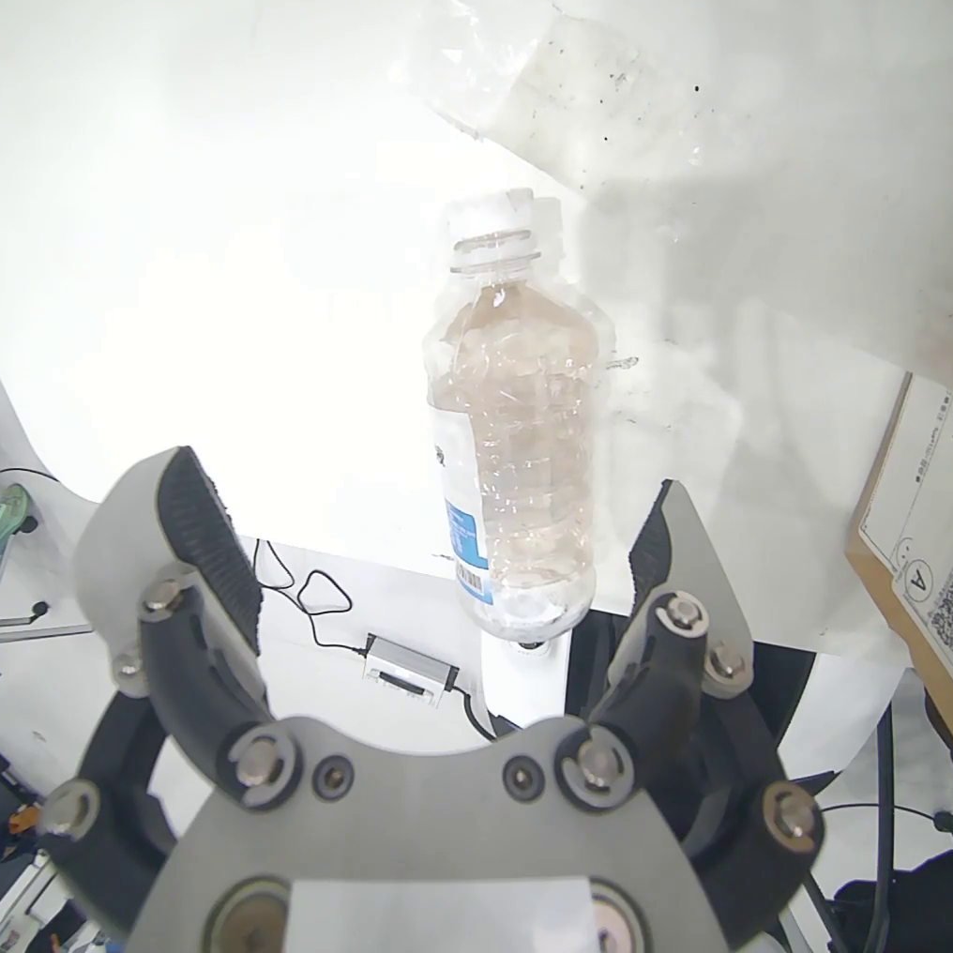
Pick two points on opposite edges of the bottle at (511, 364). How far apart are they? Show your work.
Physical size ≈ 18.7 cm
Endpoints: (511, 190), (511, 640)
Apparent size = 640 - 190 = 450 px
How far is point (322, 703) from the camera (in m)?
1.560
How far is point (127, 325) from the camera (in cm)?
26.2
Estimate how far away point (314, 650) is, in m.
1.434
